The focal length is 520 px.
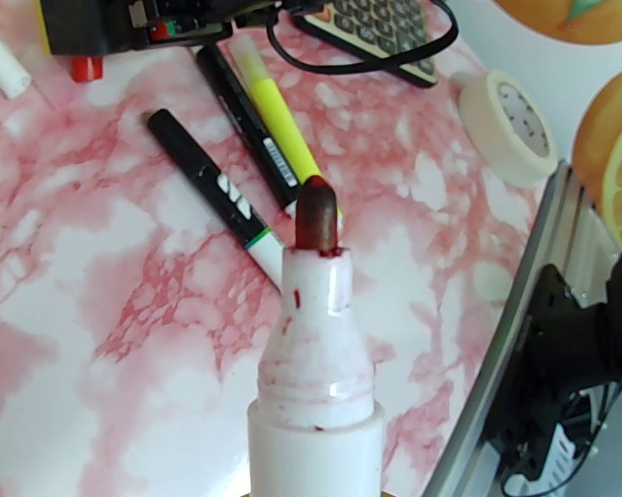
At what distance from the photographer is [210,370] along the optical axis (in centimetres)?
22.4

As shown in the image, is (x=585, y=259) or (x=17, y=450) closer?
(x=17, y=450)

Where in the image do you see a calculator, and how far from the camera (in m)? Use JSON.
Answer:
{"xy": [372, 13], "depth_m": 0.397}

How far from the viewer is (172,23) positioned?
17.2 centimetres

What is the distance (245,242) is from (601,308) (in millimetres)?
261

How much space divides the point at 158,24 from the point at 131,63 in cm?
10.1

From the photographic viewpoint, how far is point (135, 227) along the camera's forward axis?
22.8 centimetres

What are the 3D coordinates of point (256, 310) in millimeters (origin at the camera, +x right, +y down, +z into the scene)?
(-26, 30, 251)

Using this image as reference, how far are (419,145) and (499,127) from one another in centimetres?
9.0

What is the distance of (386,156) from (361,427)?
32.2 cm

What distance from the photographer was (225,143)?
0.278 m

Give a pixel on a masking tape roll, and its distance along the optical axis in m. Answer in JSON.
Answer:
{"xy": [507, 124], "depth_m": 0.423}

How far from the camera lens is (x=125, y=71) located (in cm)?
25.5

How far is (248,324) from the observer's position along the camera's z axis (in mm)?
245

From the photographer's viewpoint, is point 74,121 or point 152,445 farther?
point 74,121

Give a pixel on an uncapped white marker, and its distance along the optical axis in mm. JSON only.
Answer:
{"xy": [312, 428], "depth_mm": 49}

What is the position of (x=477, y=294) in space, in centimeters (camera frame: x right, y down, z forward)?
(12.0, 3.3, 36.3)

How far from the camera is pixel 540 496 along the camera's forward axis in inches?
12.51

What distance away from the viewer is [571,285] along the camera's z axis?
0.470 meters

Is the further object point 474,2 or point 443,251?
point 474,2
